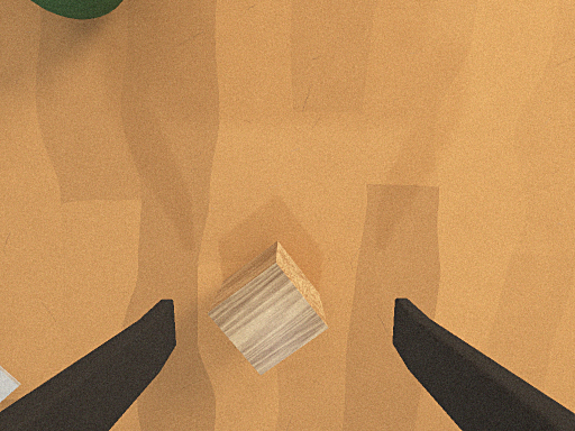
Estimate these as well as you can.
Input: Relative to the camera, is the block seen at column 268, row 309 nearer than pixel column 313, row 92?
Output: Yes
Input: depth check: pixel column 129, row 42 beyond pixel column 336, row 412?
Output: No
Input: In this picture, how far from the camera is pixel column 120, row 29? A rough figure will do.
Output: About 0.18 meters
Input: From the camera, how far is pixel column 230, row 43? A rough figure will do.
Output: About 0.18 meters
Input: What depth would a depth sensor at the camera report for pixel column 401, row 238? A rough figure will do.
Output: About 0.20 meters
Input: What is the depth value of pixel column 277, row 314? A rough figure will do.
Output: About 0.16 meters
